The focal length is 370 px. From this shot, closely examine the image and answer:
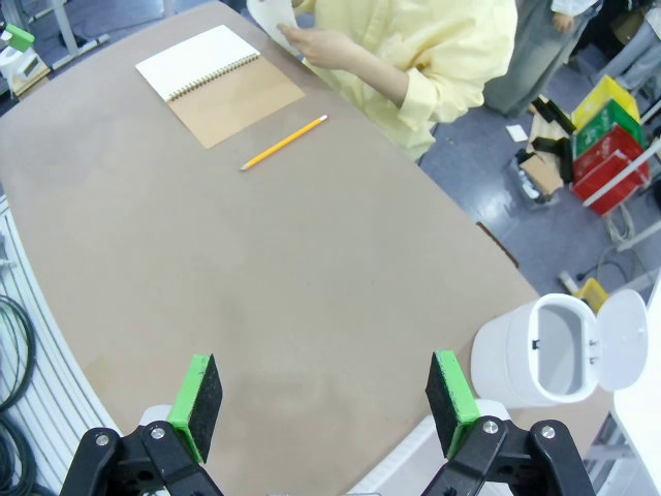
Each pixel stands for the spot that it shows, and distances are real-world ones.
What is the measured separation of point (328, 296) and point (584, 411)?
475 millimetres

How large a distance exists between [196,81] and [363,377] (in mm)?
567

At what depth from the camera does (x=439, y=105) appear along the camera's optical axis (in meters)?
0.594

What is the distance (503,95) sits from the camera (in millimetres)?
1923

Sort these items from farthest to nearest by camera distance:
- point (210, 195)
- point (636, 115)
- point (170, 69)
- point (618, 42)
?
point (618, 42), point (636, 115), point (170, 69), point (210, 195)

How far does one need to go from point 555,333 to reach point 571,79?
3.160 metres

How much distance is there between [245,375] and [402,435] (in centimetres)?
21.5

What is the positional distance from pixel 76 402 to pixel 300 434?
391 millimetres

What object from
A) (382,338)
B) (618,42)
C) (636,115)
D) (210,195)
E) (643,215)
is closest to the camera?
(382,338)

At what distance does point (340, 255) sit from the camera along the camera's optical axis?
0.523 meters

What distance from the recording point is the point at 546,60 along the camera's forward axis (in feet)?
5.076

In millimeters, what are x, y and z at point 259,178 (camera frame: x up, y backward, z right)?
(118, -548, -108)

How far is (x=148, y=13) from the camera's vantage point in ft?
6.214

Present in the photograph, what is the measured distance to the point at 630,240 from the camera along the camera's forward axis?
1.731 metres

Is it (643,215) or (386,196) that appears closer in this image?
(386,196)

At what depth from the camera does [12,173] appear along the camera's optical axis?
47.8cm

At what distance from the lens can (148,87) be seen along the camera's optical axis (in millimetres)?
586

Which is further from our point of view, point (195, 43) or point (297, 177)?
point (195, 43)

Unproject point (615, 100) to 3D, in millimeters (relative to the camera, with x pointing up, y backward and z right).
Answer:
(986, -1732, 1783)

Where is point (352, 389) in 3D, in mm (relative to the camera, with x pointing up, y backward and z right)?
(-166, -456, 26)

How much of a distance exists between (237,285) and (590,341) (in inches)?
18.48

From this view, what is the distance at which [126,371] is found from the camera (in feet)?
1.355

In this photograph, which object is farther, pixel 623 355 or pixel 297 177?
pixel 297 177
